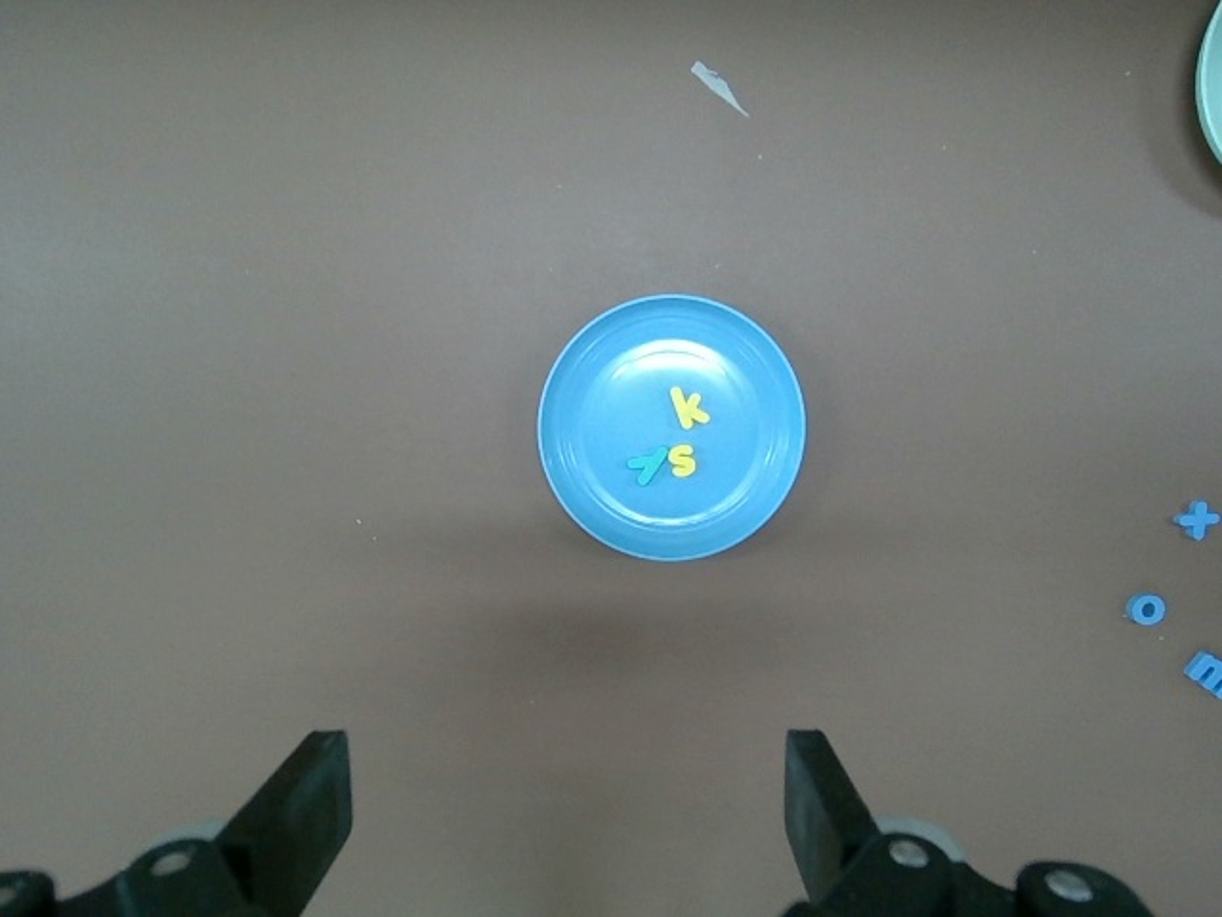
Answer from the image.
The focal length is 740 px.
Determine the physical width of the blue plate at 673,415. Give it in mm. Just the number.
196
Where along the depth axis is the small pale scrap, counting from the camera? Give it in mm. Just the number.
541
